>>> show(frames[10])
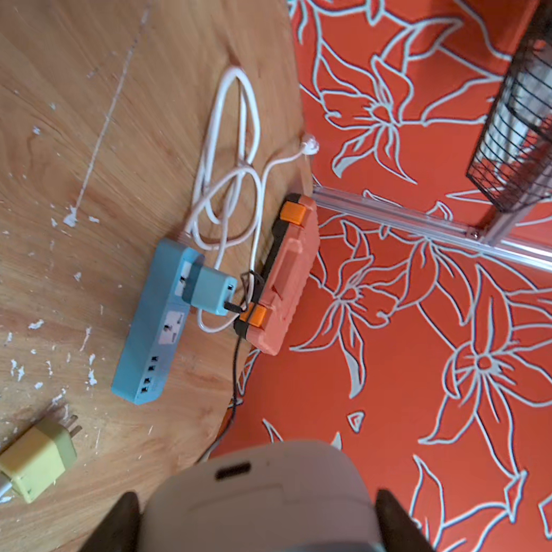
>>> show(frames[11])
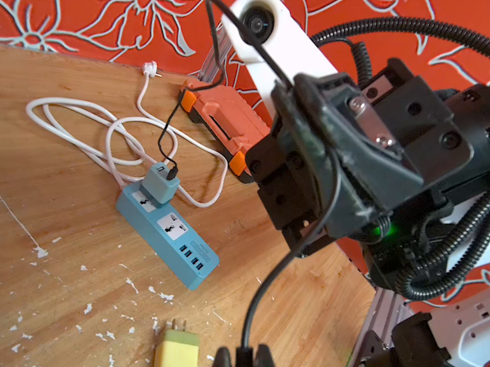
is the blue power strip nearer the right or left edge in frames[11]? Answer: left
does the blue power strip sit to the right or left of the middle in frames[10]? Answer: left
